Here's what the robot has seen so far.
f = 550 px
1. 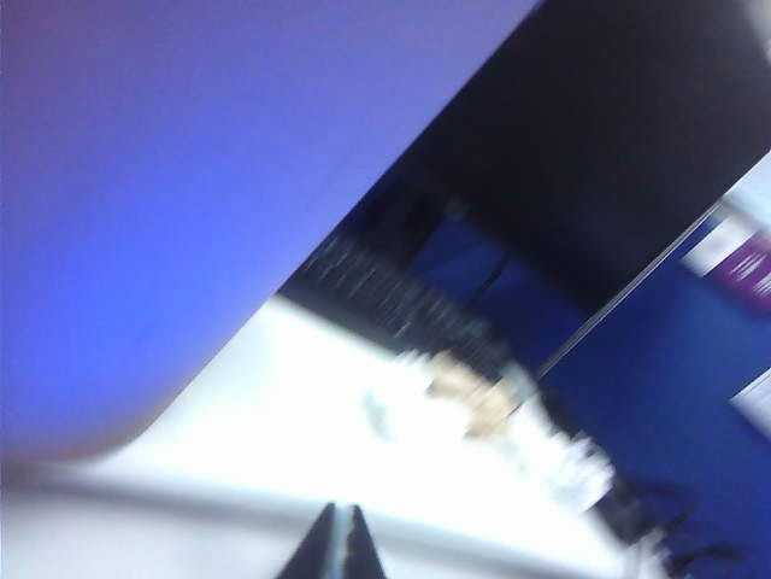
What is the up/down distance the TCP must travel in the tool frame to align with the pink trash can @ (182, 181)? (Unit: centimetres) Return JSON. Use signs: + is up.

{"up_cm": 2.8}

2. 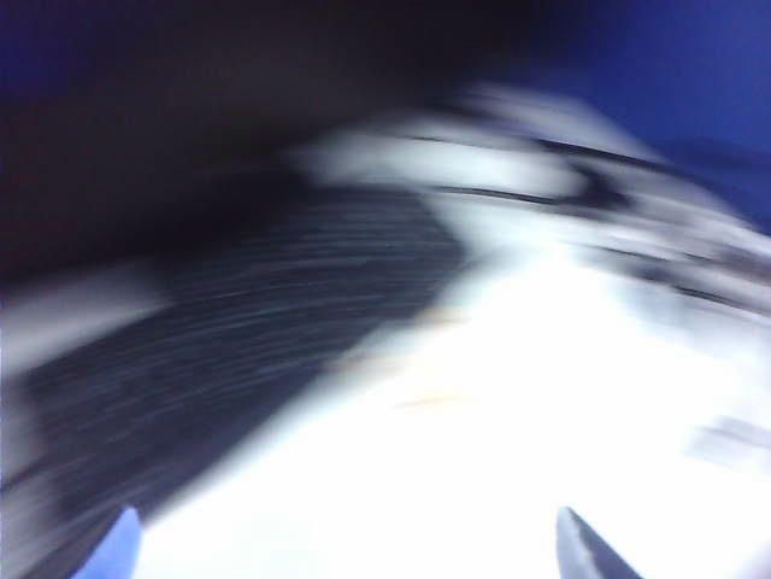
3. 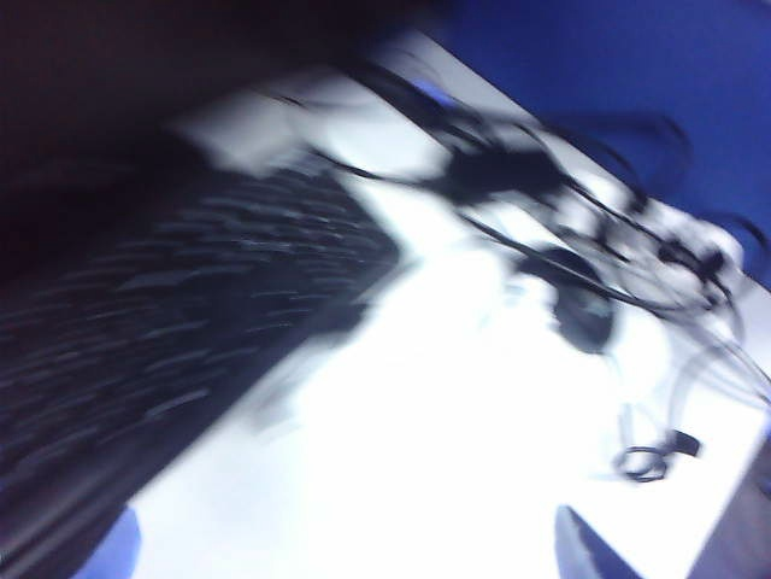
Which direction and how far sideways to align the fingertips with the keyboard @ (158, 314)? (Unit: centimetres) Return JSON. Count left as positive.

{"left_cm": 14.8}

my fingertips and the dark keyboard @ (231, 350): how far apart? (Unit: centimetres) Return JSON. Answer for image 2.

{"estimate_cm": 33.1}

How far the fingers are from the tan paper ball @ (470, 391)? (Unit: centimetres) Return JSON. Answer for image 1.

{"estimate_cm": 44.5}

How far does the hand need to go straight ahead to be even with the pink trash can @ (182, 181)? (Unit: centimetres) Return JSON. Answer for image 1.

{"estimate_cm": 9.5}

